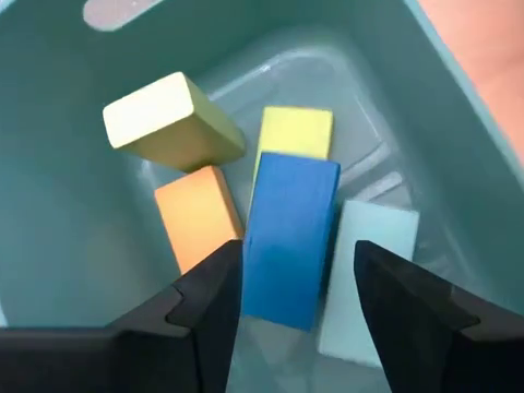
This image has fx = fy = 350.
From the end effector fingertips to the blue block located at (292, 211) it is 2.4 centimetres.
The range from the camera to the teal bin located at (350, 56) is 15.3 centimetres.
In this image, the teal bin located at (350, 56) sits on the gripper's right.
To be aimed dead at the teal bin located at (350, 56), I should move in my camera view up.
